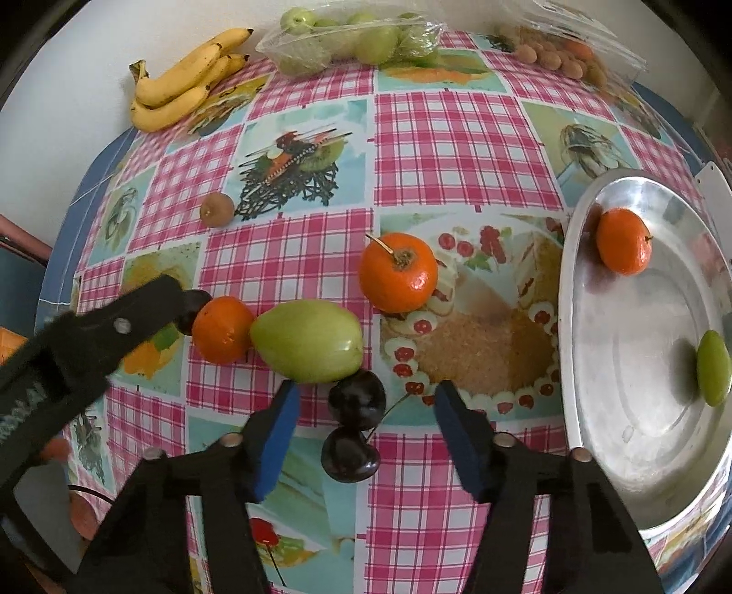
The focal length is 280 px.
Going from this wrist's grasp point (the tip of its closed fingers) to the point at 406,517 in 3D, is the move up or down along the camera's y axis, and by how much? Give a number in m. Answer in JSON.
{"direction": "down", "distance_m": 0.067}

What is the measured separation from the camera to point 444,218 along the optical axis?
147 mm

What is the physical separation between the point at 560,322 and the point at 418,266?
0.065 metres

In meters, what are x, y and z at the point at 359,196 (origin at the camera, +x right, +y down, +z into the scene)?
(-0.003, -0.071, 0.160)

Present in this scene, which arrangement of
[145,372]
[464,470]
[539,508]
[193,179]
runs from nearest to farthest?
1. [464,470]
2. [539,508]
3. [145,372]
4. [193,179]

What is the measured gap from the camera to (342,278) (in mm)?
151

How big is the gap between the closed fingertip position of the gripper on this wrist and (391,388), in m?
0.013

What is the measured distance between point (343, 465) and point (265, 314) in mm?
78

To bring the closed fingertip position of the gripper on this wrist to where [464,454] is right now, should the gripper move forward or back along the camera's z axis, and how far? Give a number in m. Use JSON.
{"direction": "back", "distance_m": 0.052}

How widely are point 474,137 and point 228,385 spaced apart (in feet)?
0.748

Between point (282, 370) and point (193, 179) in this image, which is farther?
point (193, 179)

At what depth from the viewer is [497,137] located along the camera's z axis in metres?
0.153

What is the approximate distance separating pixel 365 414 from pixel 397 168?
0.144 m

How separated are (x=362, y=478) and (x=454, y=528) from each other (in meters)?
0.060

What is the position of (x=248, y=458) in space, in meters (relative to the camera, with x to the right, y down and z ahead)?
(-0.034, 0.042, 0.069)

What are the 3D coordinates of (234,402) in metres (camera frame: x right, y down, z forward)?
(-0.075, 0.052, 0.145)

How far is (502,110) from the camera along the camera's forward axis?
159mm

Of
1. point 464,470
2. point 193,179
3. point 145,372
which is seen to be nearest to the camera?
point 464,470

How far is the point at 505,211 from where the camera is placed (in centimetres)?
14.1

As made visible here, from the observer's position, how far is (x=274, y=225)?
167 millimetres

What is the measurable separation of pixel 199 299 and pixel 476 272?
158 millimetres

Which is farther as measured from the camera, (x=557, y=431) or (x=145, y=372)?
(x=145, y=372)

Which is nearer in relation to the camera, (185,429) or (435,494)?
(435,494)

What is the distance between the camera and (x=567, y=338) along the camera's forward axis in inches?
3.62

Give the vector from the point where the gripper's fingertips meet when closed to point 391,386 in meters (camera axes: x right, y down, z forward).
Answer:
(0.012, -0.001, 0.004)

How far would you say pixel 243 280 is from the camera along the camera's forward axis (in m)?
0.163

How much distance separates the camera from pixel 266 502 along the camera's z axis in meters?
0.127
